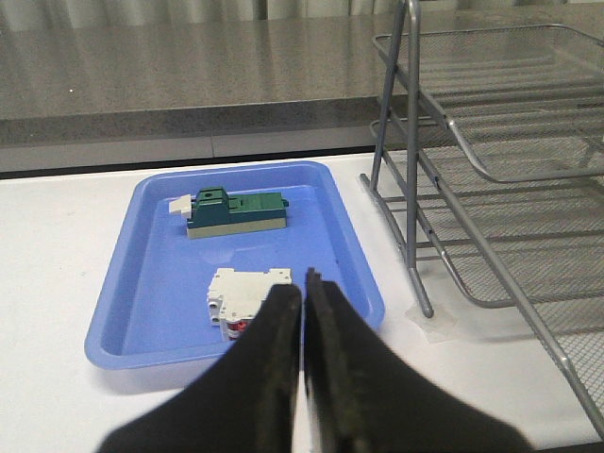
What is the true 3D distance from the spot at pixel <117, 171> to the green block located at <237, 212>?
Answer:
26.9 cm
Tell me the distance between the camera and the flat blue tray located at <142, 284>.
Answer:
49.1 cm
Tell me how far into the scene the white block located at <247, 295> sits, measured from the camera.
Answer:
42.3 cm
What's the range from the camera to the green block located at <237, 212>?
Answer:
54.7 cm
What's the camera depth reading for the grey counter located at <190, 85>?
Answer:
73.6 cm
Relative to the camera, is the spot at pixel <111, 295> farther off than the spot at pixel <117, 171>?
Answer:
nope
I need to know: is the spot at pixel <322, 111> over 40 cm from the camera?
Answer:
yep
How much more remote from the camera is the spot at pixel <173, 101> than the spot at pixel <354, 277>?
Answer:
22.4 cm
